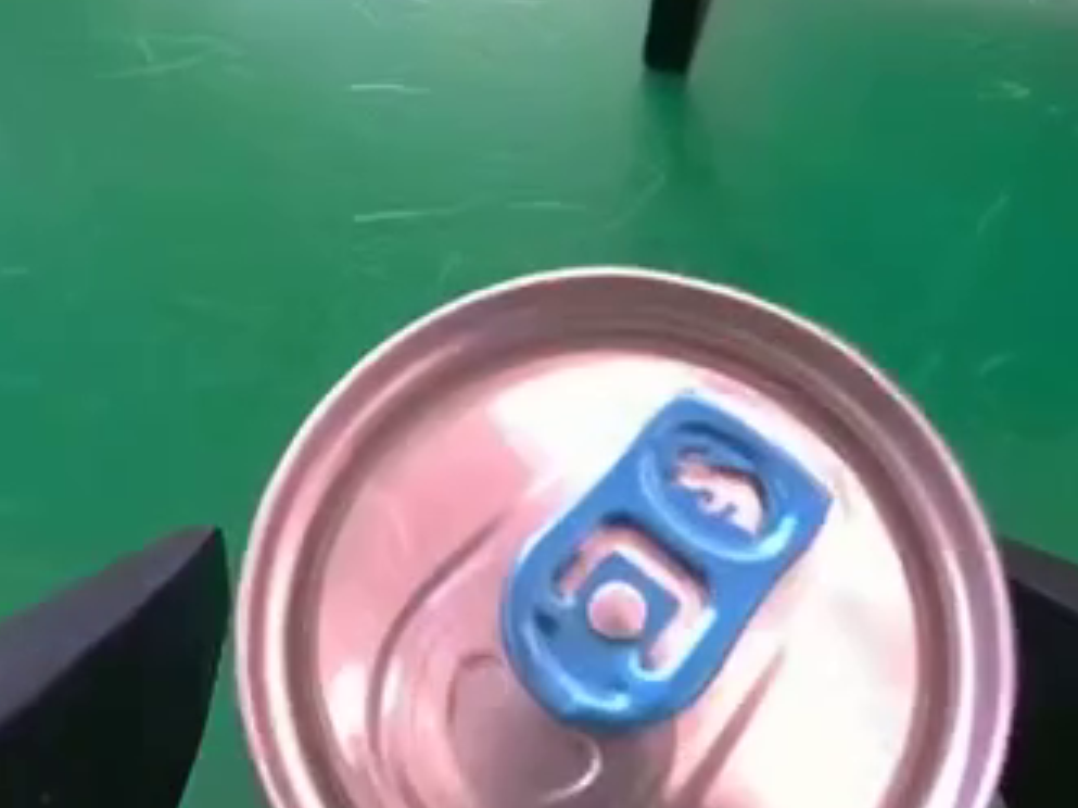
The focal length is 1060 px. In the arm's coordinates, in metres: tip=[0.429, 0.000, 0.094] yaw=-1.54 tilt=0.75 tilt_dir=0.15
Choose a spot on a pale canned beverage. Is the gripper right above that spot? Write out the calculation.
Pale canned beverage: at (626, 649)
Going straight down, the gripper lands at: (606, 590)
Gap right in the image ≈ 0.002 m
Gap up in the image ≈ -0.010 m
Image right, in the arm's axes = (cos(yaw), sin(yaw)) = (cos(-1.54), sin(-1.54)) = (0.031, -1.000)
Image up, in the arm's axes = (-sin(yaw), cos(yaw)) = (1.000, 0.031)
Move = gap right * image right + gap up * image up = 0.002 * (0.031, -1.000) + (-0.010) * (1.000, 0.031) = (-0.010, -0.002) m
New position = tip + move = (0.429, 0.000) + (-0.010, -0.002) = (0.419, -0.002) m
Distance to move = sqrt((-0.010)^2 + (-0.002)^2) = 0.010 m
Lined up (within 0.02 m)? 0.010 < 0.02, so yes
